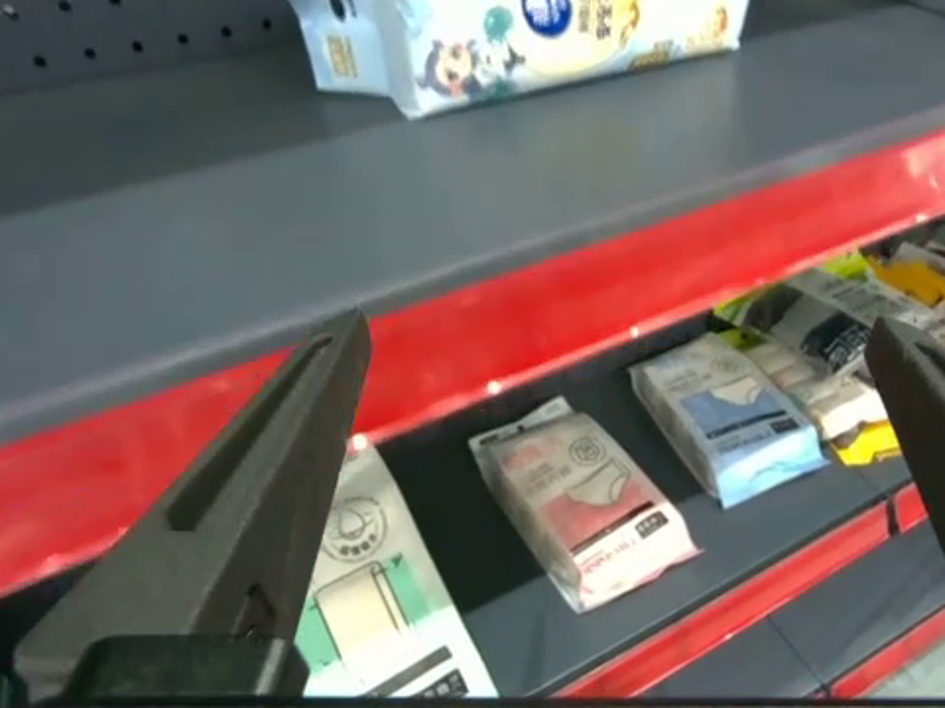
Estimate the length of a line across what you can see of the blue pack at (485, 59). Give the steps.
True size ≈ 20.1 cm
Endpoints: (310, 59), (678, 59)
Size in the image = 678 - 310 = 368 px
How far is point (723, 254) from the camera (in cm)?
27.3
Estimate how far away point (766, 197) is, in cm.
27.4
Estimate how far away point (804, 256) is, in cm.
29.2
